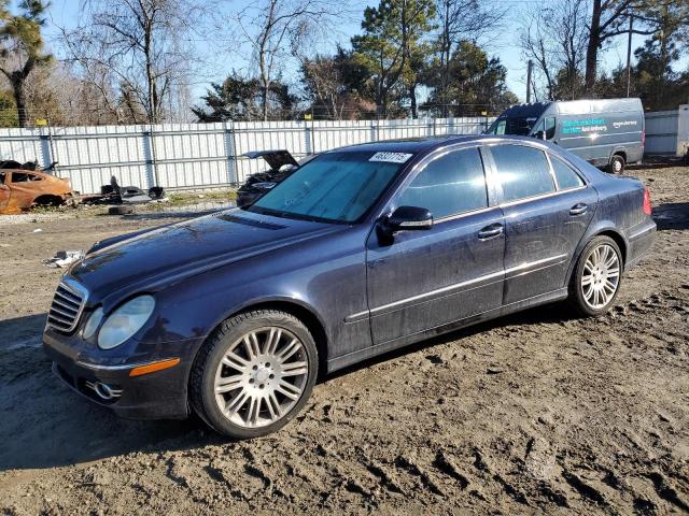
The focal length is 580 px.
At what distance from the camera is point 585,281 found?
4.89 m

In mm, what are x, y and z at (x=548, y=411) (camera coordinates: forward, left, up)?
(3445, -1215, -914)

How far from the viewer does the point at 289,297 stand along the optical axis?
10.7ft

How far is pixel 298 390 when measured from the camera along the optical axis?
338 centimetres

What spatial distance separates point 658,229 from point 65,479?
903 cm

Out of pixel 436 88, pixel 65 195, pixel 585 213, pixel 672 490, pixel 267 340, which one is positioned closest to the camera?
pixel 672 490

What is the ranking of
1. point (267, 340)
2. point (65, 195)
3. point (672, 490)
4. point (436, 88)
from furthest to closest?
point (436, 88) > point (65, 195) > point (267, 340) > point (672, 490)

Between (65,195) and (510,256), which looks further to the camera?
(65,195)

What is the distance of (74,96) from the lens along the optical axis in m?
27.9

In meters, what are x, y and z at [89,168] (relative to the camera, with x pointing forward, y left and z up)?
(18.61, 8.19, 2.89)

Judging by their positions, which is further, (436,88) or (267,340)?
(436,88)

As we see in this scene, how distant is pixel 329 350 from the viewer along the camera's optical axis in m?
3.51

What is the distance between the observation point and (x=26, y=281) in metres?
7.06

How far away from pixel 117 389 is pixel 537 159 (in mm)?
3537

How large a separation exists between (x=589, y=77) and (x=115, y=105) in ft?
80.6

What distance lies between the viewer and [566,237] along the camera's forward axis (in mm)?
4633

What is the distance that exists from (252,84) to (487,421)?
3308cm

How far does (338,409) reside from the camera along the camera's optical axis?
3.56 metres

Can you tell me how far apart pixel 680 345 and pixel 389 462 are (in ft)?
8.94

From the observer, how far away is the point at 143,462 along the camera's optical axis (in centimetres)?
306

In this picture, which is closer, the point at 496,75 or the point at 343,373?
the point at 343,373

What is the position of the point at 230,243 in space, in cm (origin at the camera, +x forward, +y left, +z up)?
(358, 70, 9)

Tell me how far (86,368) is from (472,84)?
160 ft
